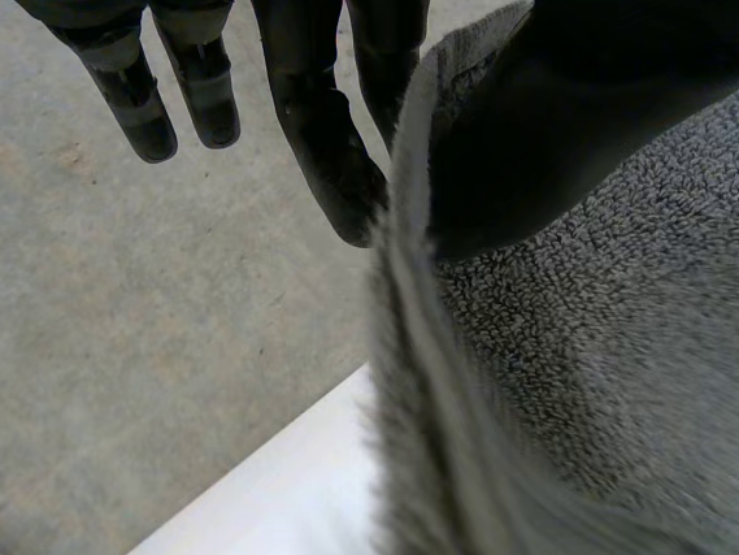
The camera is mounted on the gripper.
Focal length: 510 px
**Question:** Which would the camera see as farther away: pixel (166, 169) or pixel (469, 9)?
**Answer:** Farther: pixel (469, 9)

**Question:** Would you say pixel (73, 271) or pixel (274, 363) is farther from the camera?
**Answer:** Pixel (274, 363), I'd say.

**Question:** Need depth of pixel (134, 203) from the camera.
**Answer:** 59.0cm.

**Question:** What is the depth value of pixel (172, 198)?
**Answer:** Roughly 60.5cm.

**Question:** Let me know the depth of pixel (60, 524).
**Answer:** It's roughly 57.7cm from the lens.

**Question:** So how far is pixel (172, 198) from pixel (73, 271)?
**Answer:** Looks like 13.6cm.

